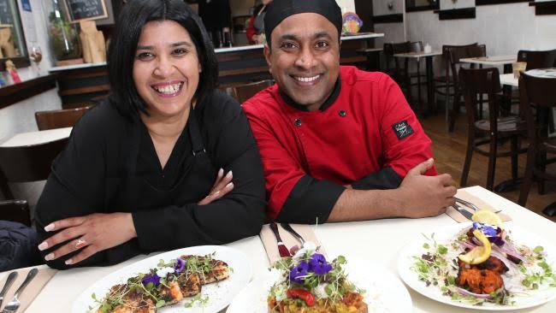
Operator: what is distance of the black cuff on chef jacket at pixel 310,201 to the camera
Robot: 1.47 metres
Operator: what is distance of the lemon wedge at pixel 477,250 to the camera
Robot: 1.16 metres
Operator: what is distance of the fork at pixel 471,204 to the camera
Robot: 1.46 metres
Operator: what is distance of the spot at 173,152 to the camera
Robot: 1.52 metres
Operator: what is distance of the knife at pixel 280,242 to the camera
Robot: 1.37 metres
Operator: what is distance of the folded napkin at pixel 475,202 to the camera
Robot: 1.47 metres
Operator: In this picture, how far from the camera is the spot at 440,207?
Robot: 1.42 metres
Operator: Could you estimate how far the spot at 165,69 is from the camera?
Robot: 1.45 metres
